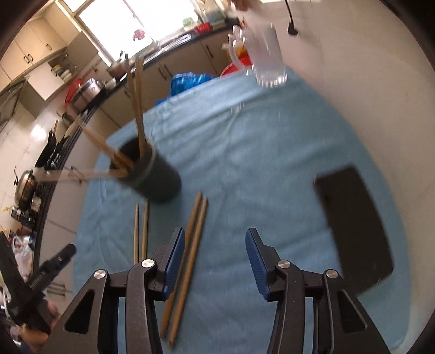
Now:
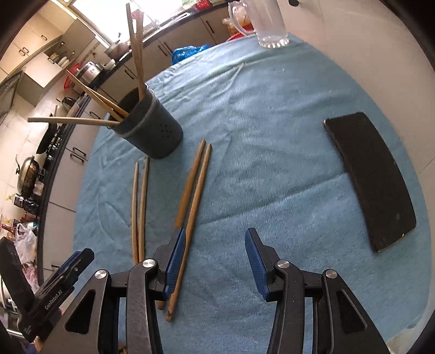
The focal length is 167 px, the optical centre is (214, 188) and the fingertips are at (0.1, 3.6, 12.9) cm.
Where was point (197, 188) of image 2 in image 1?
[194, 240]
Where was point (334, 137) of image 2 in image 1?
[322, 195]
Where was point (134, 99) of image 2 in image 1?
[135, 149]
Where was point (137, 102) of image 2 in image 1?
[138, 157]
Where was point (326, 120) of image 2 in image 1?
[316, 177]
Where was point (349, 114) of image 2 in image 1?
[340, 169]
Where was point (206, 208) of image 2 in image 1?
[202, 258]
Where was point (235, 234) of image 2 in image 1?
[228, 282]
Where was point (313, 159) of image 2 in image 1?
[300, 217]
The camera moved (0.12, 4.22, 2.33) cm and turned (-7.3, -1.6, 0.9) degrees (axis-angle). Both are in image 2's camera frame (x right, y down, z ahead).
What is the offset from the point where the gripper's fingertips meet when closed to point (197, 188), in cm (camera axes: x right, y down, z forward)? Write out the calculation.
Same point in image 1: (194, 240)
Lens distortion: too large to triangulate
Depth by eye ≈ 20.4 cm
Right of the camera = (x - centre x) · depth / focal length = (197 - 214) · 20.4 / 167 = -2.1 cm
Down from the camera = (y - centre y) · depth / focal length = (188 - 188) · 20.4 / 167 = 0.0 cm
Offset = (right, down, depth) - fingertips = (-2.1, 0.0, 20.4) - (0.1, 3.6, 12.9) = (-2.2, -3.6, 7.5) cm
If I closed now, would that point be between the fingertips? no
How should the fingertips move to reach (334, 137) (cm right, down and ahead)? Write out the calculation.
Same point in image 1: (322, 195)
Lens distortion: too large to triangulate
Depth by eye ≈ 14.9 cm
Right of the camera ≈ 13.8 cm
Down from the camera ≈ -5.8 cm
Offset = (right, down, depth) - fingertips = (13.8, -5.8, 14.9) - (0.1, 3.6, 12.9) = (13.7, -9.4, 2.0) cm
If I closed now, would that point be between the fingertips? no
